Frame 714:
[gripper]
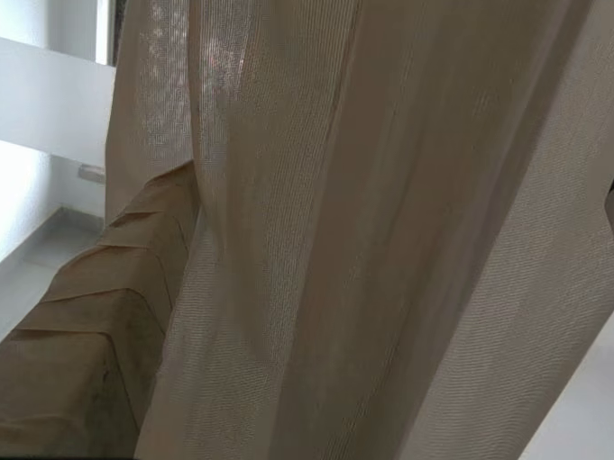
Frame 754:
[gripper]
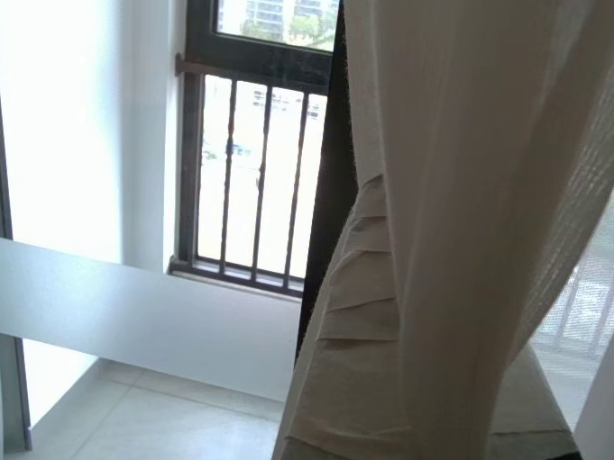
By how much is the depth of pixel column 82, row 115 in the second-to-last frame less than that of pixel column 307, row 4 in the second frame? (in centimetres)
153.0 cm
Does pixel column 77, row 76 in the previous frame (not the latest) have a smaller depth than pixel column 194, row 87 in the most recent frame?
Yes
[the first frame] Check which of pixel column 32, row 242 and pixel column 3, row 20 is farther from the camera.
Pixel column 32, row 242
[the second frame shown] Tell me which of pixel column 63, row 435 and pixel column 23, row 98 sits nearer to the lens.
Pixel column 23, row 98
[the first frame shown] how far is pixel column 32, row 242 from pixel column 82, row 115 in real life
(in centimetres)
About 200.2 cm
